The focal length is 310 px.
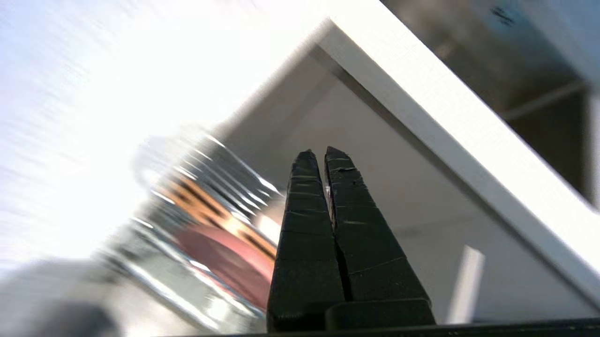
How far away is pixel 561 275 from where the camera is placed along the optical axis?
0.47 m

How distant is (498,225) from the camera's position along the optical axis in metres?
0.47

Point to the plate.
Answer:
(220,262)

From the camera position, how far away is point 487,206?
44.2cm

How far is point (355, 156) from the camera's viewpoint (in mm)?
521

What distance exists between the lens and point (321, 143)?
54.0 cm

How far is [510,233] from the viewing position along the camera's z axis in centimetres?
46.3
